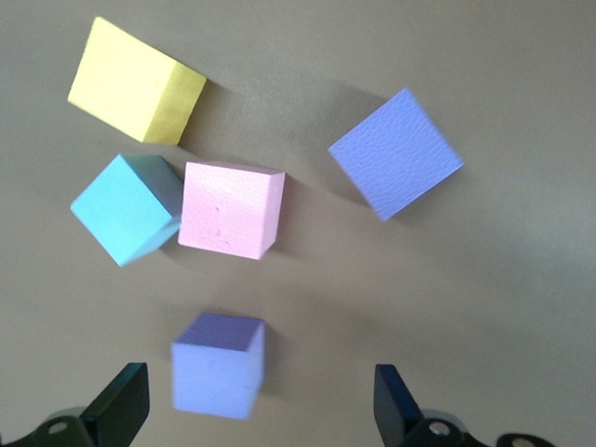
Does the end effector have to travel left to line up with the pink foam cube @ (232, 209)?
yep
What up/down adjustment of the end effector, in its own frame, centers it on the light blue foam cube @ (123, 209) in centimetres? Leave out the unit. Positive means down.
-7
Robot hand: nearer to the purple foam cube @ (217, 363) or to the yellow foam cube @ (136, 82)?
purple foam cube
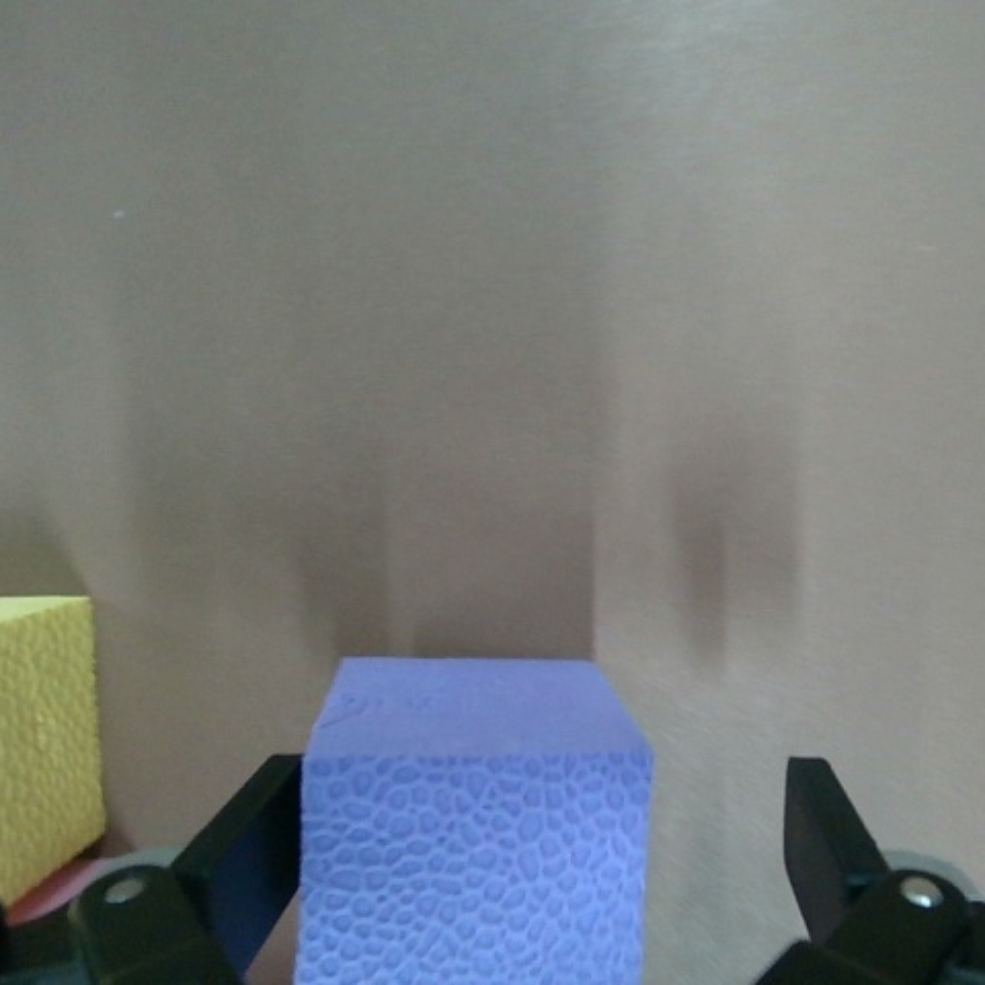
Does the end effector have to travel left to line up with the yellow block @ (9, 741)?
yep
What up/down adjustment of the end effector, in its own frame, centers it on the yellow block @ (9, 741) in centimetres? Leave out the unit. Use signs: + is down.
-1
